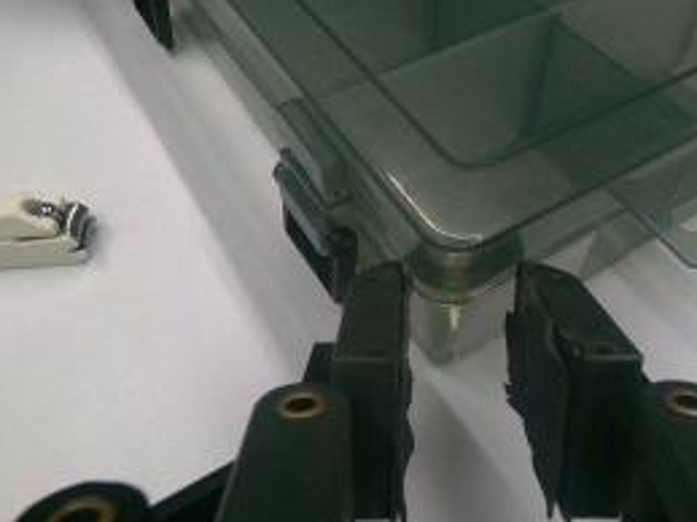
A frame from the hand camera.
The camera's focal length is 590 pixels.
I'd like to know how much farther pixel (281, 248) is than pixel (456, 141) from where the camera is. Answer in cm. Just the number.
4.6
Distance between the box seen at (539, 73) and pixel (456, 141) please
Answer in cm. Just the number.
3.0
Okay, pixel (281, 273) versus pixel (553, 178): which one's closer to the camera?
pixel (553, 178)
